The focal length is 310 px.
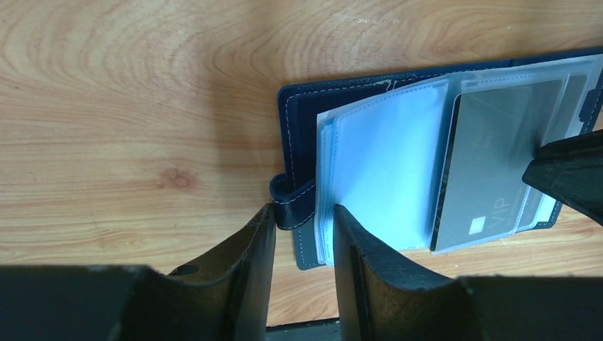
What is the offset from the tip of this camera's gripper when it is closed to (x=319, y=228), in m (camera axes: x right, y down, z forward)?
(0.008, 0.010, 0.007)

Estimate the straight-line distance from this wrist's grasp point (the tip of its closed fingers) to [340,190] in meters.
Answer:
0.020

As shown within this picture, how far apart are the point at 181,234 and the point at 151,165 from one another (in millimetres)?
40

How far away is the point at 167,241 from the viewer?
0.503 ft

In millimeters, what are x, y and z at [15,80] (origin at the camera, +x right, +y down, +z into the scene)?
(-102, -33, 107)

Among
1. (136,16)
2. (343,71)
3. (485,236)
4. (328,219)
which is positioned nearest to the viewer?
(136,16)

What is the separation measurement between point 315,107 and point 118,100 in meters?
0.076

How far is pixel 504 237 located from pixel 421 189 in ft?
0.286

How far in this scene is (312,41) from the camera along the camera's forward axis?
0.383 ft

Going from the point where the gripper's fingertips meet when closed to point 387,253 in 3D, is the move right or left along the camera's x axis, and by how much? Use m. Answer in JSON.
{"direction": "right", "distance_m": 0.024}

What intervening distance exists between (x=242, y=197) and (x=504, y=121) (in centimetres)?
12.5

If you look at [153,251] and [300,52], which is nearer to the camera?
[300,52]

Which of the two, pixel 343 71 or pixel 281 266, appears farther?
pixel 281 266

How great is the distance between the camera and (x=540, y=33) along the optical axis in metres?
0.130

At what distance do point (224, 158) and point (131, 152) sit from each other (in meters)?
0.038

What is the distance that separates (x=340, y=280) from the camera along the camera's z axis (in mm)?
106

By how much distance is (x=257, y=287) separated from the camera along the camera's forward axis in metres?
0.084

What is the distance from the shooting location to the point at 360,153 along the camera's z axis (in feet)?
0.450

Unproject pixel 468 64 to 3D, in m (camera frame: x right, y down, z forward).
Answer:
(0.069, -0.047, 0.131)

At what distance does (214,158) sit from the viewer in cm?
13.4

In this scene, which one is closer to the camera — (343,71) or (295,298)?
(343,71)

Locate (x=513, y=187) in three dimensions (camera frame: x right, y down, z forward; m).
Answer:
(0.108, 0.007, 0.159)

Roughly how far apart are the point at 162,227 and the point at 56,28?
0.293 ft

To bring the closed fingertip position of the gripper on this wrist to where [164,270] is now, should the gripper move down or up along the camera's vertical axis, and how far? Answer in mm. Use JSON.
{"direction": "down", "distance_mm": 34}

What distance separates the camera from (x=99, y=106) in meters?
0.116

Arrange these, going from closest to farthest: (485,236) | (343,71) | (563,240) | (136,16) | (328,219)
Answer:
(136,16) < (343,71) < (328,219) < (485,236) < (563,240)

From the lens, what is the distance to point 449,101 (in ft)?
0.432
